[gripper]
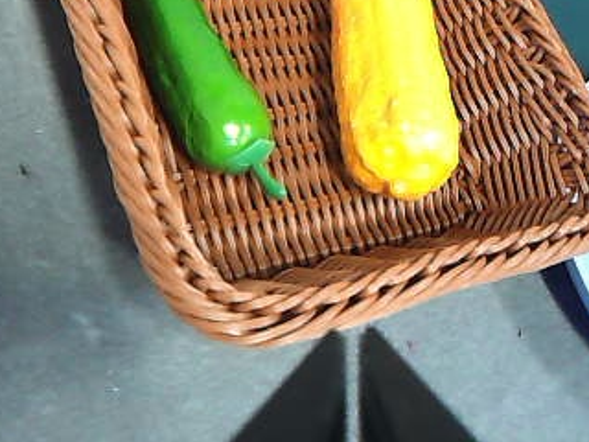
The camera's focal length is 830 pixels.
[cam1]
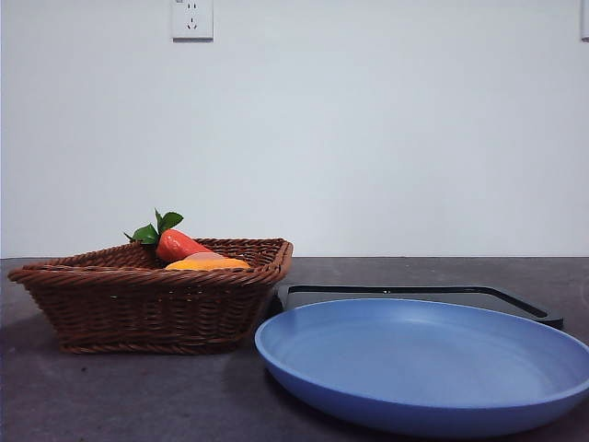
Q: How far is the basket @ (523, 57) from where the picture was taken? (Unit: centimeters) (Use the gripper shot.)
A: 35 centimeters
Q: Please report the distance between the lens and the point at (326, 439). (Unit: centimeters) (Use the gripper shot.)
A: 10 centimeters
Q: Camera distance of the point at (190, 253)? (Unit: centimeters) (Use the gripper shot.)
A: 25 centimeters
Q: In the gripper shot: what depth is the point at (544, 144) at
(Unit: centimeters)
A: 34 centimeters
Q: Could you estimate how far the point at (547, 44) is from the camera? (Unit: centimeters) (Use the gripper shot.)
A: 34 centimeters
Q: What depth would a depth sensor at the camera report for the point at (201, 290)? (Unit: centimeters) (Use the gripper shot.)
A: 25 centimeters
